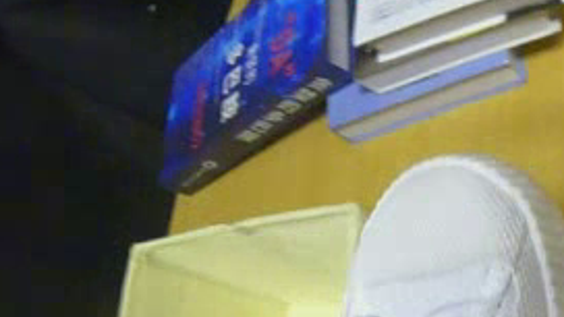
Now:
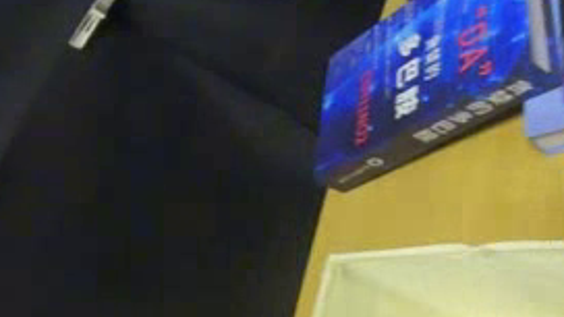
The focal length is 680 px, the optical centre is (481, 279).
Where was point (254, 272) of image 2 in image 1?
hidden
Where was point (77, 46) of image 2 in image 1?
out of view
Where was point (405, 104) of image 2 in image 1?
[228, 109]
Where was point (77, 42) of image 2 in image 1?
out of view
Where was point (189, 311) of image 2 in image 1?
out of view
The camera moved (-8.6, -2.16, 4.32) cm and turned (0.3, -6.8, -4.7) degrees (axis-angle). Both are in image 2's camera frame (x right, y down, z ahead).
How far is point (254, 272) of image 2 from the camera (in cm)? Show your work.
In image 1: hidden, so can't triangulate
Depth by eye ≈ 102.8 cm
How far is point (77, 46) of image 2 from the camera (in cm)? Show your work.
In image 1: out of view, so can't triangulate
Depth by eye ≈ 82.3 cm
